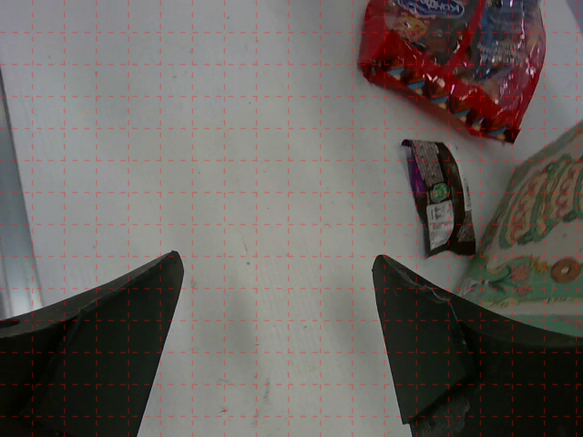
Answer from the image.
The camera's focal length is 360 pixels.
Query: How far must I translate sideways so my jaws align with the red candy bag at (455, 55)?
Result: right by 7 inches
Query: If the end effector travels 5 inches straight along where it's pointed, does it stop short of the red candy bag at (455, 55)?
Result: yes
